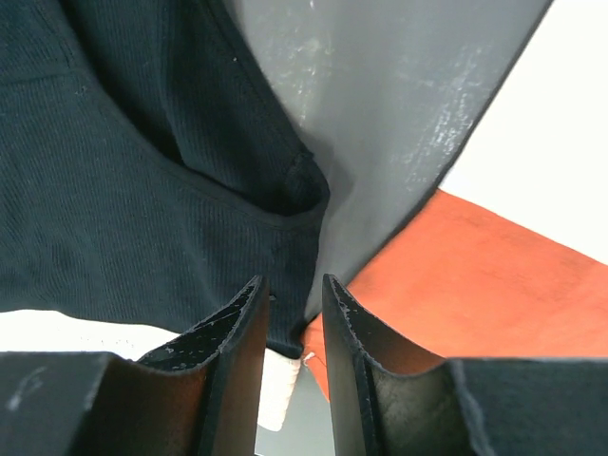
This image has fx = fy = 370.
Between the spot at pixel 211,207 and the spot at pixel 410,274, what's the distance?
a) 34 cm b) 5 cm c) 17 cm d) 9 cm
d

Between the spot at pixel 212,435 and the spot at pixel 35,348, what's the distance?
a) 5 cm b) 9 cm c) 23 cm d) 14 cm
c

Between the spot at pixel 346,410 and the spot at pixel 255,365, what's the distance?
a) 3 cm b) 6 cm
a

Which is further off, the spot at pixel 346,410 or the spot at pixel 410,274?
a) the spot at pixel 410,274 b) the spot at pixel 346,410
a

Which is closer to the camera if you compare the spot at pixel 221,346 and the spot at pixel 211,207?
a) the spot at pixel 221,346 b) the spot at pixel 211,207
a

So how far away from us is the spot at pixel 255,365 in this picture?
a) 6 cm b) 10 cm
b

